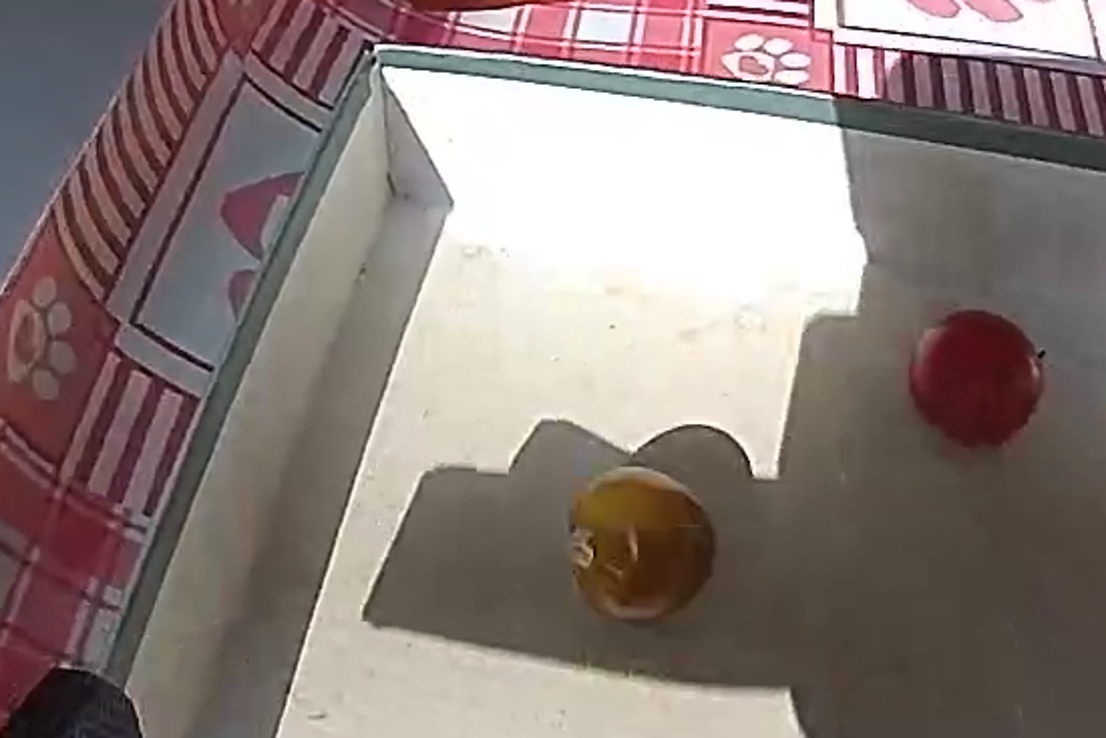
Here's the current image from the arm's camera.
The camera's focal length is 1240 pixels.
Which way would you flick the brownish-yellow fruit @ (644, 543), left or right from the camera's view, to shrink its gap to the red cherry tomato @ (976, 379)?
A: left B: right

B

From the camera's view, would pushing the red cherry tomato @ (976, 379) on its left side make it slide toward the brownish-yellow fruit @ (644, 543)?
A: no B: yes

A

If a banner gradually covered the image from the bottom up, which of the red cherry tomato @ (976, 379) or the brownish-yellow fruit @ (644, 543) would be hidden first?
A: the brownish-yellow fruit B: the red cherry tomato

A

